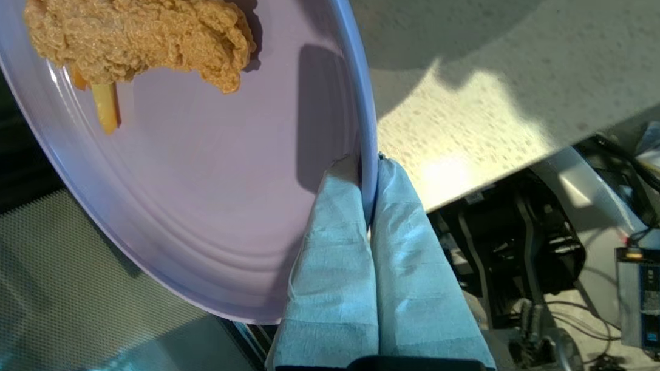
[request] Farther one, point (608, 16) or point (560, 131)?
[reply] Point (560, 131)
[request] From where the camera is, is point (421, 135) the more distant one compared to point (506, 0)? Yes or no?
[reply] Yes
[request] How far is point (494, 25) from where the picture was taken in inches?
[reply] 8.6 inches
